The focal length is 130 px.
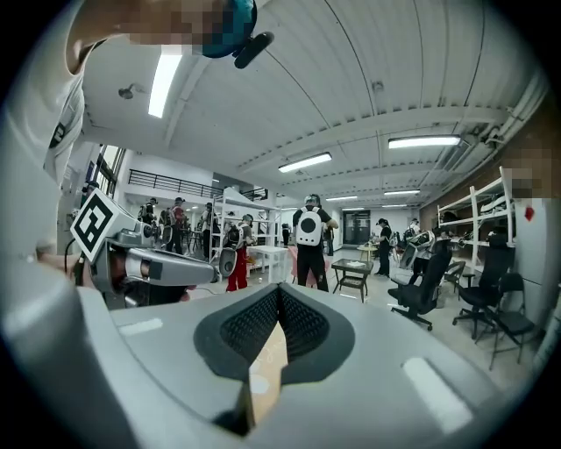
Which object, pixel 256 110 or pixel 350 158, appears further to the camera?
pixel 350 158

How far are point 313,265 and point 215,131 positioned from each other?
9.218ft

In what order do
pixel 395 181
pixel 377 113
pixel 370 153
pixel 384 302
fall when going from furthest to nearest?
pixel 395 181 → pixel 370 153 → pixel 384 302 → pixel 377 113

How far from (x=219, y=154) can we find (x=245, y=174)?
1.236m

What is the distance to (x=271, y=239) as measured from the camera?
4311mm

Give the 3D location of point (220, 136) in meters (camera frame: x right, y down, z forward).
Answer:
(-1.163, -1.636, 2.222)

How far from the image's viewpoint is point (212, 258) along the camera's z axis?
3.113 meters

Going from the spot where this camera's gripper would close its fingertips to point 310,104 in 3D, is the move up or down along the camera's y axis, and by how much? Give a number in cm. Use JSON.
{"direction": "up", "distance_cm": 167.6}

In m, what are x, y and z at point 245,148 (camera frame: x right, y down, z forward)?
(-0.757, -1.583, 2.692)

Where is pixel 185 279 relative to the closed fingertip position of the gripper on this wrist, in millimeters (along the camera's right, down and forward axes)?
(-104, 16, 23)

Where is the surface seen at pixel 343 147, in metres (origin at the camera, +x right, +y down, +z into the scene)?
(1.315, -1.514, 2.433)

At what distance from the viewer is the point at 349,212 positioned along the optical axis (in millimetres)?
5450

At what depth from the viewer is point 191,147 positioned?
98.17 inches

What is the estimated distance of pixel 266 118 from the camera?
1.831 meters

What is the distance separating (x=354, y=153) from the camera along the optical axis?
8.481ft

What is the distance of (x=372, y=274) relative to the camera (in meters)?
3.130

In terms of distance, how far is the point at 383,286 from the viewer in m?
2.268

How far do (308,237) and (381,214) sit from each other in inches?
207.79

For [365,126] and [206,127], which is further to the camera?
[206,127]

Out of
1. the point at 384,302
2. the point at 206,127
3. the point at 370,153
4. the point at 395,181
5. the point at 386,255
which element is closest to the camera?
the point at 384,302

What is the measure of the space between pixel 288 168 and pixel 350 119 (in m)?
1.559

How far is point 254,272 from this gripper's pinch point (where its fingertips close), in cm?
363.1

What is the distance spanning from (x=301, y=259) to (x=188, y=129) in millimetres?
2982

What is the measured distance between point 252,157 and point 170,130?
187.6 cm

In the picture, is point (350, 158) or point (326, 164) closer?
point (350, 158)

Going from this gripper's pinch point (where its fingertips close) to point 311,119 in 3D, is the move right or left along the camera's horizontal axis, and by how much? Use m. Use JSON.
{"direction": "right", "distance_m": 0.505}

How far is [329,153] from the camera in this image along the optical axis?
85.07 inches
